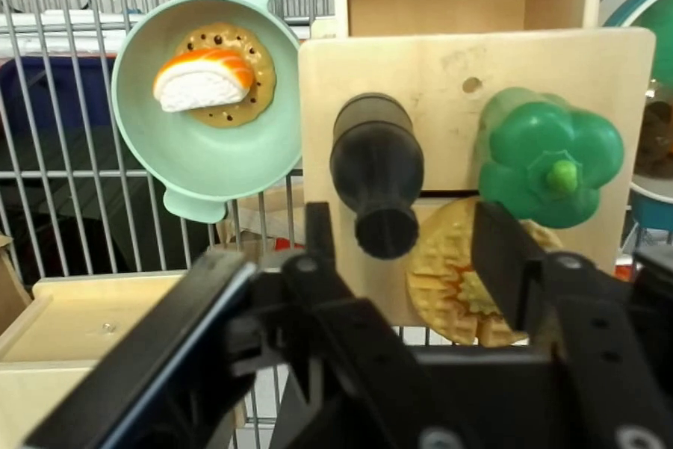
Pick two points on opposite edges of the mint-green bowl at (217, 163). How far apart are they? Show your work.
Real span ≈ 11.7 cm
Edges: (163, 4), (274, 182)
Span in the image = √((274 − 163)² + (182 − 4)²) = 210 px
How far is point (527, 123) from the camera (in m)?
0.192
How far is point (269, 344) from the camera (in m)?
0.118
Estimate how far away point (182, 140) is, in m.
0.352
